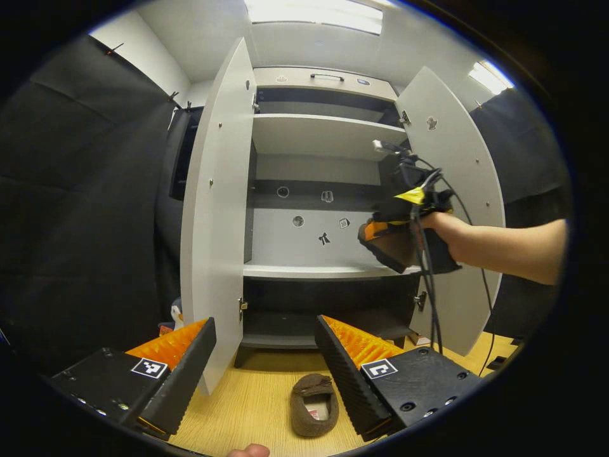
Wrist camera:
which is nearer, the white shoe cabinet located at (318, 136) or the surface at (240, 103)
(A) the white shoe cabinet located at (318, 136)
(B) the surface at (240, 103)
(B) the surface at (240, 103)
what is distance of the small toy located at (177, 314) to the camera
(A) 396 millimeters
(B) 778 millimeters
(A) 396 millimeters
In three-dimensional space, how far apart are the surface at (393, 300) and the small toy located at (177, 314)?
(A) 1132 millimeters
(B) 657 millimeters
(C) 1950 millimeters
(B) 657 millimeters
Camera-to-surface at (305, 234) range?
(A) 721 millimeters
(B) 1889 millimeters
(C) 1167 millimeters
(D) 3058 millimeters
(A) 721 millimeters
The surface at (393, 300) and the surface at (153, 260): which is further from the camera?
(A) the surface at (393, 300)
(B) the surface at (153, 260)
(B) the surface at (153, 260)
